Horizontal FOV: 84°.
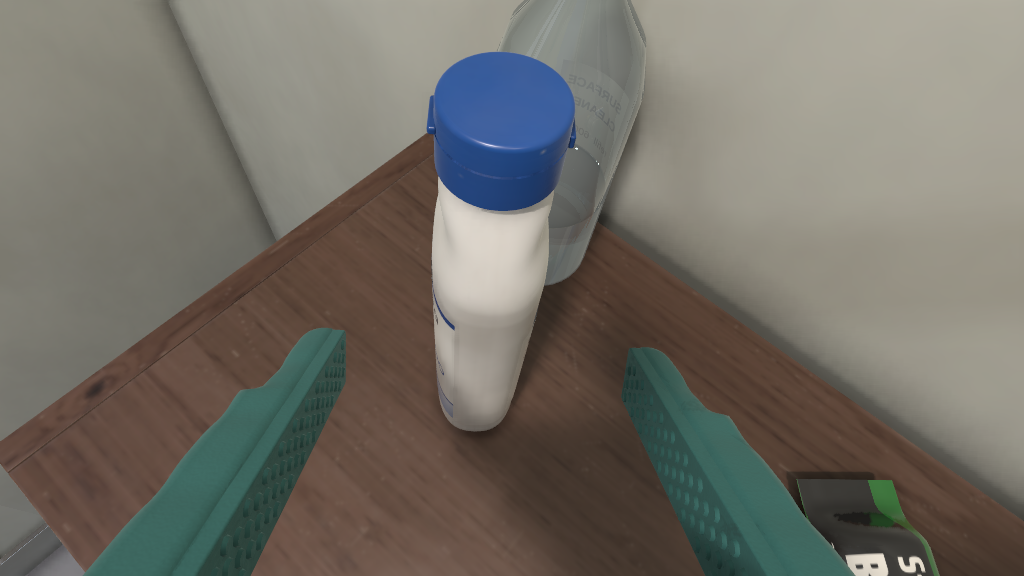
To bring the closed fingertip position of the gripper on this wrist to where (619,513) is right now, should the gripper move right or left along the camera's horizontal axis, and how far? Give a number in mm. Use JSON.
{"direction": "right", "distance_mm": 64}

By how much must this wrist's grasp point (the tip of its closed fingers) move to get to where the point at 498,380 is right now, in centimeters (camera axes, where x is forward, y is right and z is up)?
(8.3, 0.1, -1.8)

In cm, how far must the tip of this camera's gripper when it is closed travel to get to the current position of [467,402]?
11.2

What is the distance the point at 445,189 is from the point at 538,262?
0.040 m

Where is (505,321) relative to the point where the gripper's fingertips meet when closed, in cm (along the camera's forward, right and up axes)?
(3.3, 0.5, 1.1)

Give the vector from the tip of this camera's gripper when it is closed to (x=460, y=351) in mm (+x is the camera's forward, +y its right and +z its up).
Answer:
(58, -13, -3)

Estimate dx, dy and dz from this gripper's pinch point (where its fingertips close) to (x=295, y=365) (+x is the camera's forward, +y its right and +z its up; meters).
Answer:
(-0.030, -0.045, 0.004)

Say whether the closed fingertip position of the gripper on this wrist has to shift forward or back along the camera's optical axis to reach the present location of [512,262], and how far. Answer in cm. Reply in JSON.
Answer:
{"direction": "forward", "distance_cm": 2.0}

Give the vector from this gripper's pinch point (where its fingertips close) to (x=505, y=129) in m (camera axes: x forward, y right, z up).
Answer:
(-0.013, 0.005, 0.065)

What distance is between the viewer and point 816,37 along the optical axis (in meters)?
0.243

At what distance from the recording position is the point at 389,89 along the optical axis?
1.619ft

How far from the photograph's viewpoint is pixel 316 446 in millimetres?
306

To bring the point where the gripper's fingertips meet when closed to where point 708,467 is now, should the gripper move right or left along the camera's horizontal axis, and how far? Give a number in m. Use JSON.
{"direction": "right", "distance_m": 0.045}

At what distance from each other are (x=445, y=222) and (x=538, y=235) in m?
0.031

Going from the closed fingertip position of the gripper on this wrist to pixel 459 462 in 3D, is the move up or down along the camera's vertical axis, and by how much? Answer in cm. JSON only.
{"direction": "down", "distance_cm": 7.2}

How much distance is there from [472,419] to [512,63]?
18.6 centimetres

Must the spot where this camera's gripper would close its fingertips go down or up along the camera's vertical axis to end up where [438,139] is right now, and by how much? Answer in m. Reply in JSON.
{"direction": "up", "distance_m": 0.065}

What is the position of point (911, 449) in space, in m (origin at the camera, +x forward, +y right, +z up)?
(0.338, 0.237, -0.096)

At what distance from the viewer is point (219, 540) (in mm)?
84

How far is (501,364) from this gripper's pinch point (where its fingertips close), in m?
0.068
